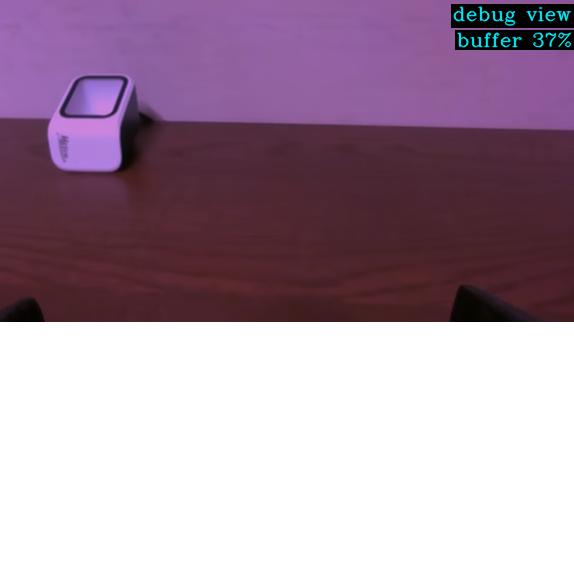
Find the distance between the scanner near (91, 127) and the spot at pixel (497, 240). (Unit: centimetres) 43.2cm
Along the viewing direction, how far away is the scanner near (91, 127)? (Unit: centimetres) 43.7cm
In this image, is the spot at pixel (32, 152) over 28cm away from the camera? Yes
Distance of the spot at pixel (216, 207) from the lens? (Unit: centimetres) 41.5cm
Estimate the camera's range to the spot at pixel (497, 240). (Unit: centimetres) 39.5cm
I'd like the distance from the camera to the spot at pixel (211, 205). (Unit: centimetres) 41.6cm
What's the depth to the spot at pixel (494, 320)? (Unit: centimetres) 8.5cm
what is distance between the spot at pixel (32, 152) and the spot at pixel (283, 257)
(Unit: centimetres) 37.5cm
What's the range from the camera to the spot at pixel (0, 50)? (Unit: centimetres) 54.4cm
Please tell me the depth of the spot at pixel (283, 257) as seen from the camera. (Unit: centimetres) 35.4cm
